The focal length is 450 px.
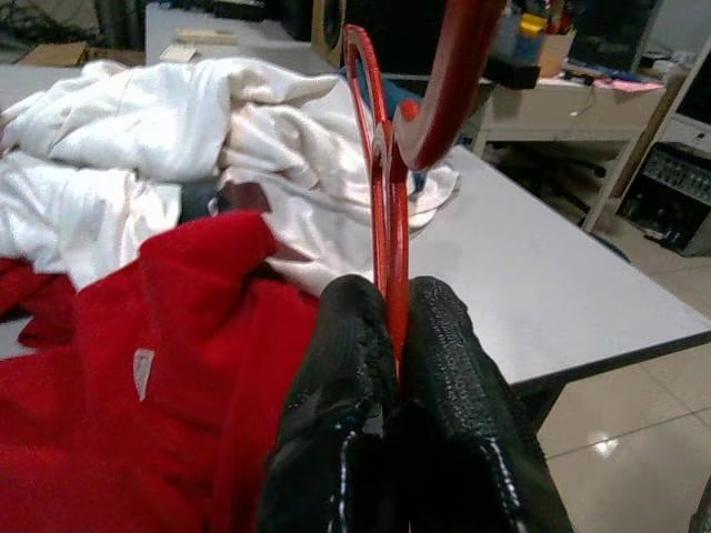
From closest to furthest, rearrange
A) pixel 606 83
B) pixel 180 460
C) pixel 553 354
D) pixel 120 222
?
pixel 180 460, pixel 120 222, pixel 553 354, pixel 606 83

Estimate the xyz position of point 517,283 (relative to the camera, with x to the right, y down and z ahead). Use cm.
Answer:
(13.2, 1.6, 36.4)

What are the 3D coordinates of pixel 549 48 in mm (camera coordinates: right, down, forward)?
(456, -496, 1043)

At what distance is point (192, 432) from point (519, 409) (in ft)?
0.466

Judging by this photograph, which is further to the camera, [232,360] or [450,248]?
[450,248]

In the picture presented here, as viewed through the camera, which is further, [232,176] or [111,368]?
[232,176]

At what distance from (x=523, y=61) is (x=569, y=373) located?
868 millimetres

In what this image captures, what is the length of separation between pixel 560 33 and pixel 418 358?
3.954ft

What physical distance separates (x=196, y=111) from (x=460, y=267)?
0.751 ft

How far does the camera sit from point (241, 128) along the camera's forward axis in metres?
0.267

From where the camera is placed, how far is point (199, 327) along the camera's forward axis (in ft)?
0.547

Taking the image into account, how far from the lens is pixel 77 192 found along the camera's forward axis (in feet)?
0.790

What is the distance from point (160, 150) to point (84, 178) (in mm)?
42

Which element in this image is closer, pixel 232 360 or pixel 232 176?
pixel 232 360

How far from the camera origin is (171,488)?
0.547 ft

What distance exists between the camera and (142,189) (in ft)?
0.830

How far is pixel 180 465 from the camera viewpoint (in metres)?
0.168

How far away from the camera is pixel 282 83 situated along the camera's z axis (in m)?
0.303

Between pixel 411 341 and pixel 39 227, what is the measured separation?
253 millimetres

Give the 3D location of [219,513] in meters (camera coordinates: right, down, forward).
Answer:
(-0.045, 0.086, 0.157)

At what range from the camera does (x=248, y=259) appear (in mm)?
184

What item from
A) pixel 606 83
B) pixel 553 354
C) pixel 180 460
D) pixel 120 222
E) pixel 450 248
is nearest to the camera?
pixel 180 460

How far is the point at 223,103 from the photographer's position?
261 millimetres
